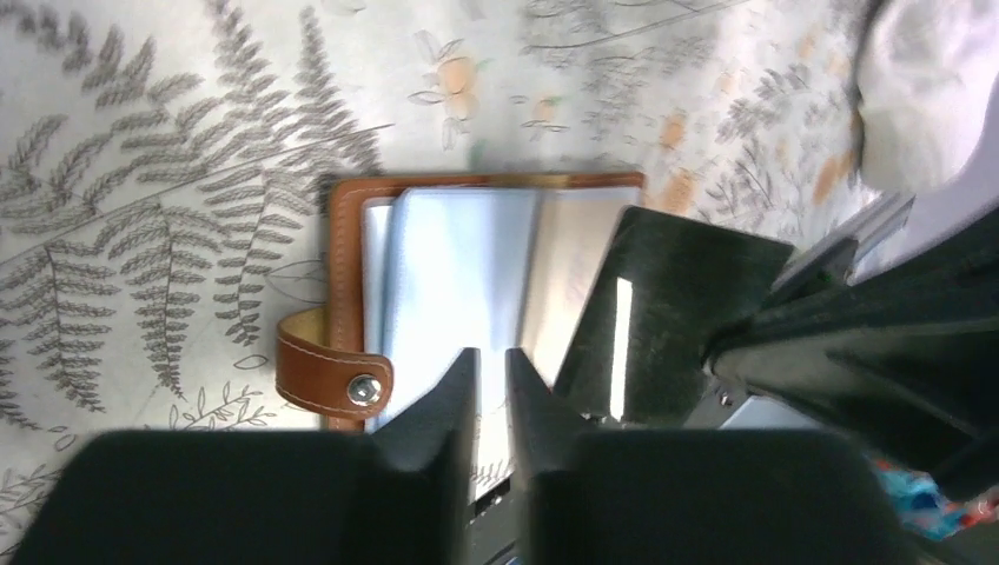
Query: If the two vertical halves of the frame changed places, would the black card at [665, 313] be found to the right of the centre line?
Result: no
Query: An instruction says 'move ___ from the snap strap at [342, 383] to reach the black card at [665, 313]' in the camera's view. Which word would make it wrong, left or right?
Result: left
